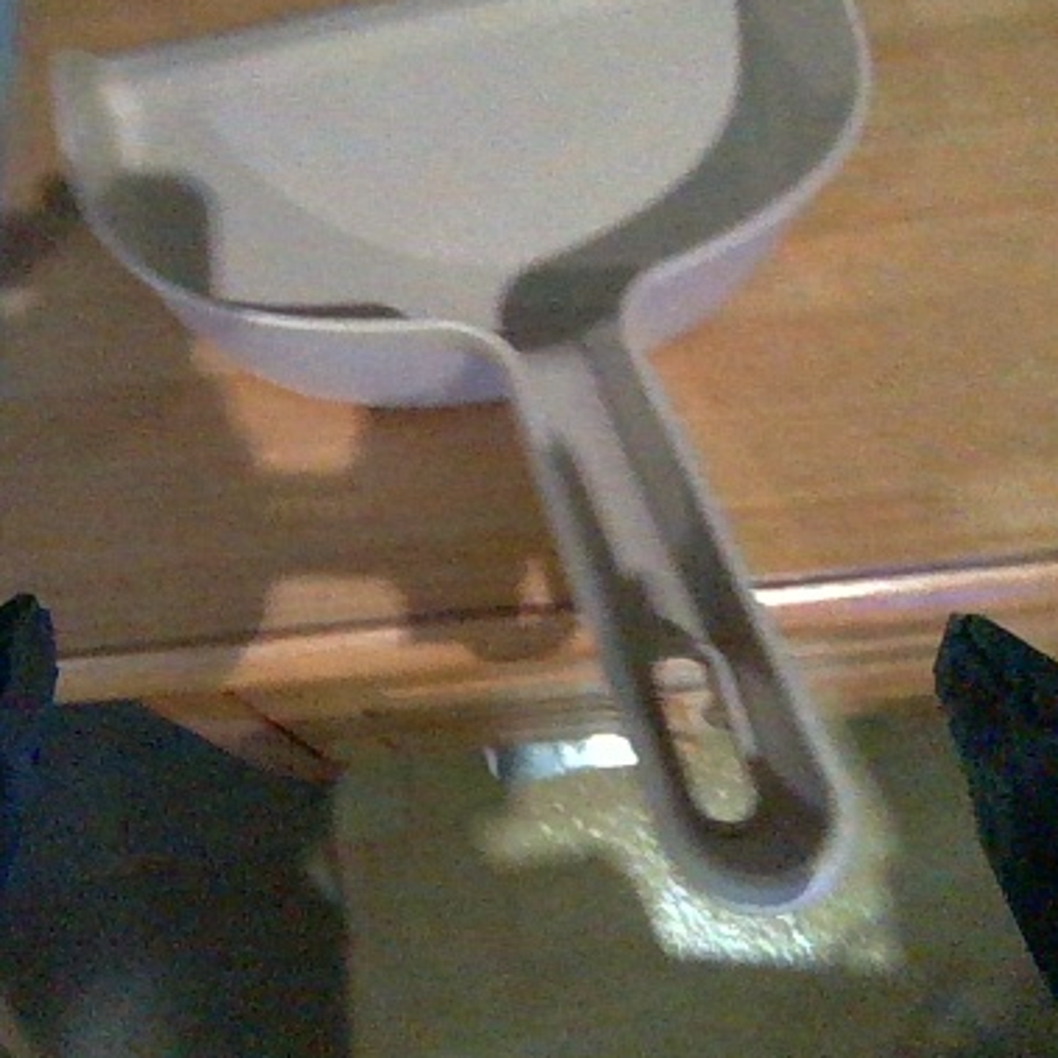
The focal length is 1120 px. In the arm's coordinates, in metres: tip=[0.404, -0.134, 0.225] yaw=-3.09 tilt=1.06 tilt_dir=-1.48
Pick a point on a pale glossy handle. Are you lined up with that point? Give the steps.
Pale glossy handle: at (660, 590)
Spot straight below the gripper: (455, 1006)
Error right in the image: about 0.044 m
Error up in the image: about 0.059 m
Image right, in the arm's axes = (cos(yaw), sin(yaw)) = (cos(-3.09), sin(-3.09)) = (-0.999, -0.052)
Image up, in the arm's axes = (-sin(yaw), cos(yaw)) = (0.052, -0.999)
Move = error right * image right + error up * image up = 0.044 * (-0.999, -0.052) + 0.059 * (0.052, -0.999) = (-0.041, -0.061) m
Target = tip + move = (0.404, -0.134) + (-0.041, -0.061) = (0.363, -0.195) m
Length of the move = sqrt((-0.041)^2 + (-0.061)^2) = 0.073 m
Lined up (within 0.02 m)? 0.073 >= 0.02, so no
